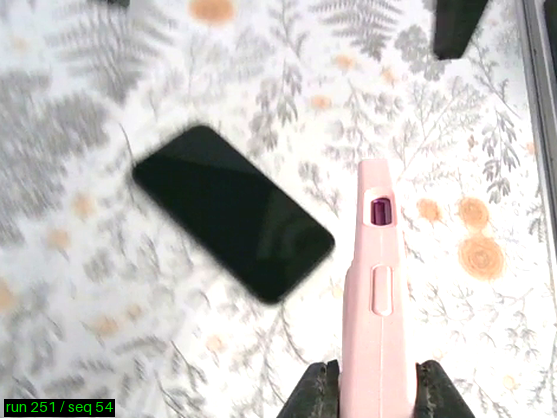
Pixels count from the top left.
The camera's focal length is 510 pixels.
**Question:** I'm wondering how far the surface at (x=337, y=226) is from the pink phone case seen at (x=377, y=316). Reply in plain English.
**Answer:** Somewhere around 11.6 in.

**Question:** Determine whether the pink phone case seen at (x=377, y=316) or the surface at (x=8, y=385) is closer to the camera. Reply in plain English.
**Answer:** It's the pink phone case seen at (x=377, y=316).

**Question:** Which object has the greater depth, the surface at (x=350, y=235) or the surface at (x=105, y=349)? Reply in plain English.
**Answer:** The surface at (x=350, y=235) is further away.

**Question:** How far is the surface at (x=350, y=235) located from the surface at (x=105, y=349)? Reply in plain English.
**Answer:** That's roughly 7.0 in.

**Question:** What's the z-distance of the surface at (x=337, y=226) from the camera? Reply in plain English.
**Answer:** It's 15.2 in away.

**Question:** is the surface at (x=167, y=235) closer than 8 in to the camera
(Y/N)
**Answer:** N

